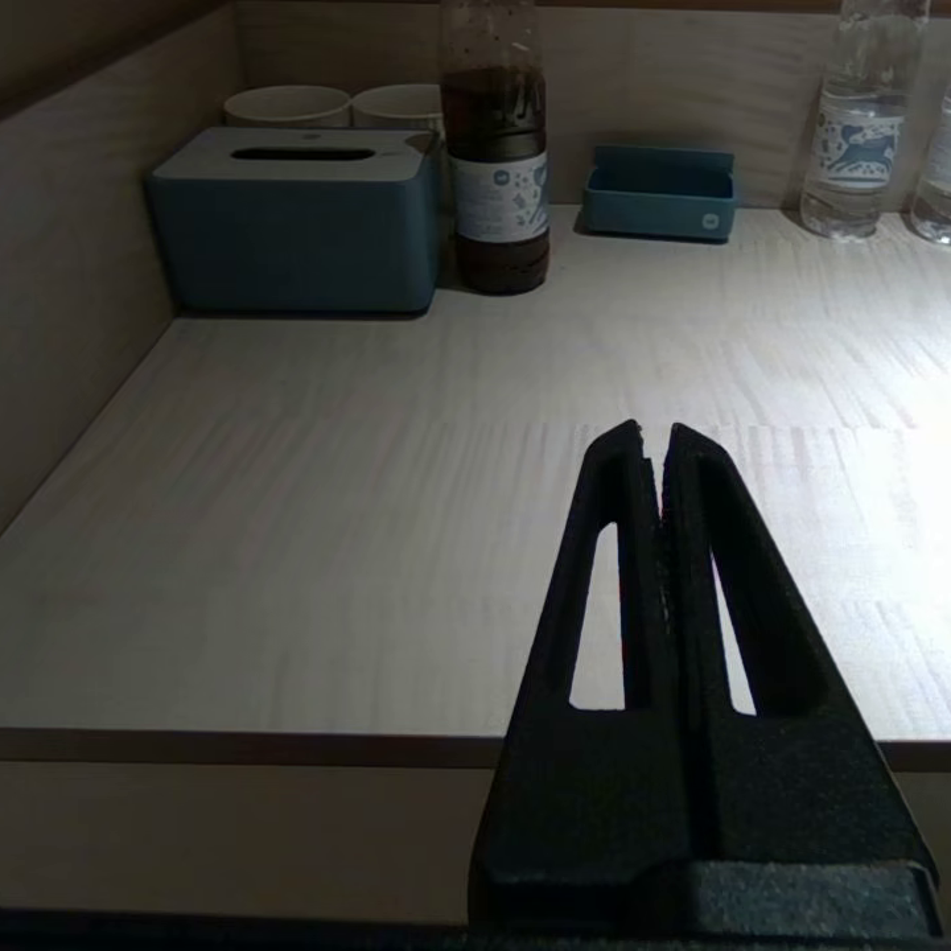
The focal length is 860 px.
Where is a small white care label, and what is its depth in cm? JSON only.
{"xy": [495, 186], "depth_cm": 54.0}
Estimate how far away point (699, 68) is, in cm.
65.7
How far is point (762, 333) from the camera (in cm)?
55.2
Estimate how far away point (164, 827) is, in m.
0.343
